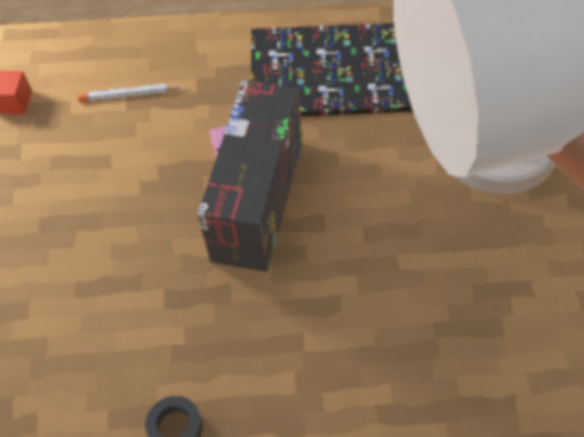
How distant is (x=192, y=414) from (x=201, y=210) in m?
0.195

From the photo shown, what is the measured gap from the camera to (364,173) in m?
1.000

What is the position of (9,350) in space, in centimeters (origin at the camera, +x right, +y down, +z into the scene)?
(-28.5, 13.3, 91.2)

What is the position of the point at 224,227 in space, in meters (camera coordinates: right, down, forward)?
(-0.066, 0.009, 0.876)

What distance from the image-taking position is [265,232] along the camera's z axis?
2.915 feet

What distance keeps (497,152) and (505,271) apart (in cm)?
57.3

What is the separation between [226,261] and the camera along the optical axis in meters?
0.940

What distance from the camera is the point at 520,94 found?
14.10 inches

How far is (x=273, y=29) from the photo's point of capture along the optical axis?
43.55 inches

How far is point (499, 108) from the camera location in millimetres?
358

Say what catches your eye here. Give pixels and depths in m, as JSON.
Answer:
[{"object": "pencil", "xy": [127, 93], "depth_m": 1.067}, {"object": "block", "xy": [7, 91], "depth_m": 1.039}, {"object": "box", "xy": [251, 177], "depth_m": 0.883}]

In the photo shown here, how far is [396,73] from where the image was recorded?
1.060m

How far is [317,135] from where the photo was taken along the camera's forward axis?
103.2cm
